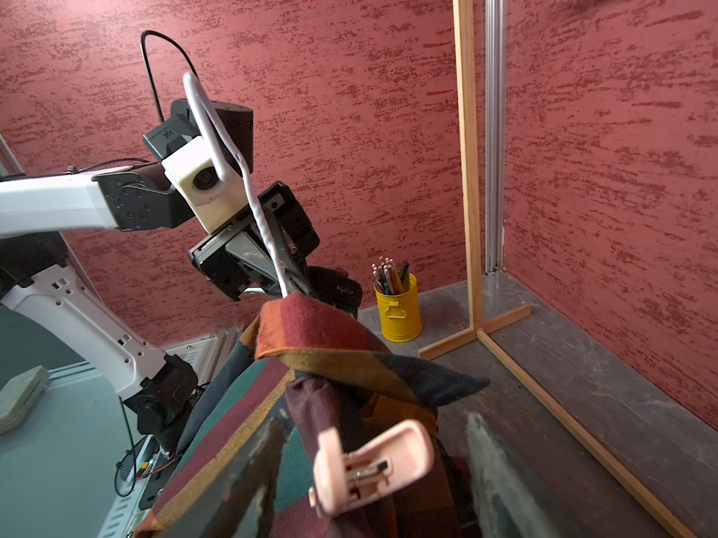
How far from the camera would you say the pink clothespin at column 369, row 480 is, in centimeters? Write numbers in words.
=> eight centimetres
